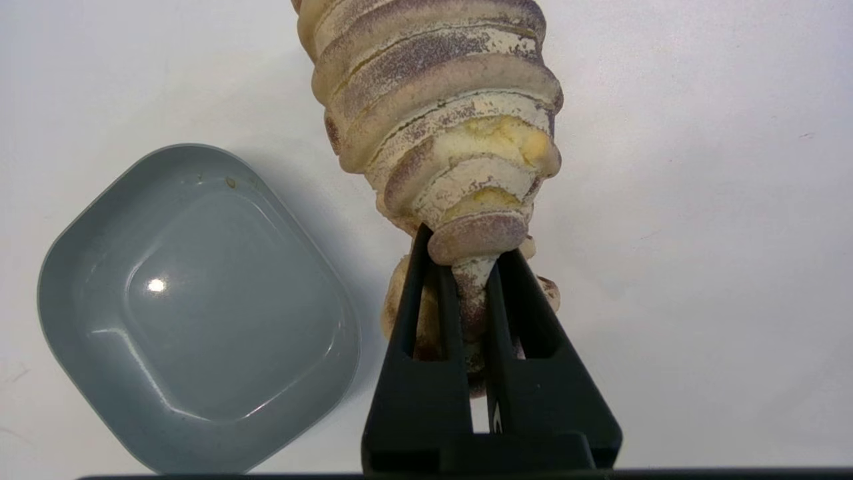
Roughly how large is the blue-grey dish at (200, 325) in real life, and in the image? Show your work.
Physical size ≈ 14.0 cm
Edge pixels: (101, 196), (292, 439)
Apparent size = √((292 - 101)² + (439 - 196)²) = 309 px
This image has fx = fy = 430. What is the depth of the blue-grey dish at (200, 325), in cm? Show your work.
Depth = focal length · physical size / apparent size = 430 · 14.0 / 309 = 19.5 cm
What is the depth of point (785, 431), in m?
0.18
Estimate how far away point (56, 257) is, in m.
0.19
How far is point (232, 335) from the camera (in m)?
0.21
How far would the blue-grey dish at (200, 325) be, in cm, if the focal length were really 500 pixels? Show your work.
Depth = focal length · physical size / apparent size = 500 · 14.0 / 309 = 22.7 cm
